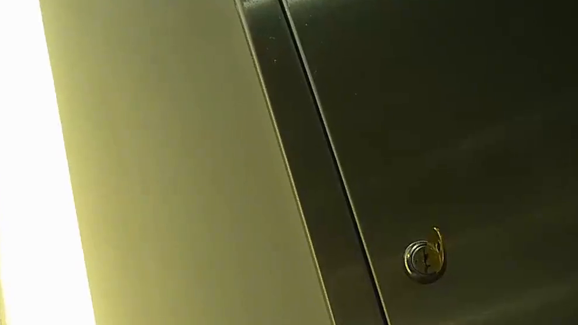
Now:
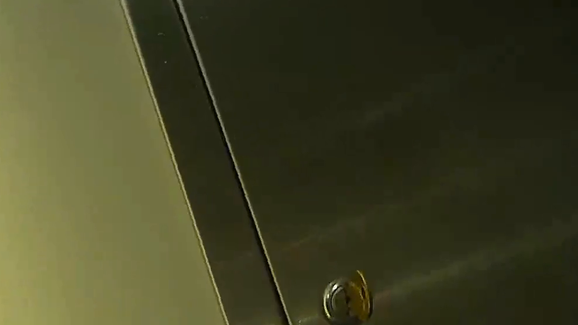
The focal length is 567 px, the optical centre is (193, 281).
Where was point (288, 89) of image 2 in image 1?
[380, 83]
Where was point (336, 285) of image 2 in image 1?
[416, 245]
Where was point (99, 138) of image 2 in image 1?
[217, 121]
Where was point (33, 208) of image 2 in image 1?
[161, 176]
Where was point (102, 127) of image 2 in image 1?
[220, 113]
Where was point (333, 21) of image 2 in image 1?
[421, 28]
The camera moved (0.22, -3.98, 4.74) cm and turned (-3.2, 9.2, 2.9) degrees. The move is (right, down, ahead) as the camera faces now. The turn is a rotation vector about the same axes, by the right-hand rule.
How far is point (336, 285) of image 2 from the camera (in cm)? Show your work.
In image 1: (416, 245)
Lens distortion: small
With the camera's turn undone = (416, 245) rotated by (3.2, -9.2, -2.9) degrees = (314, 207)
Shift in y = 207 - 285 = -78 px
Pixels from centre = 207 - 281 = -74 px
Depth = (focal length · move down - pixels from centre · move ahead) / shift = (567 · (-3.98) - (-74) · 4.74) / (-78) = (-2256.66 - (-350.76)) / (-78) = -1905.9 / (-78) = 24.4 cm
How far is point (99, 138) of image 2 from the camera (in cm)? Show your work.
In image 1: (217, 121)
Lens distortion: small
With the camera's turn undone = (217, 121) rotated by (3.2, -9.2, -2.9) degrees = (116, 86)
Shift in y = 86 - 138 = -52 px
Pixels from centre = 86 - 281 = -195 px
Depth = (focal length · move down - pixels from centre · move ahead) / shift = (567 · (-3.98) - (-195) · 4.74) / (-52) = (-2256.66 - (-924.3)) / (-52) = -1332.36 / (-52) = 25.6 cm
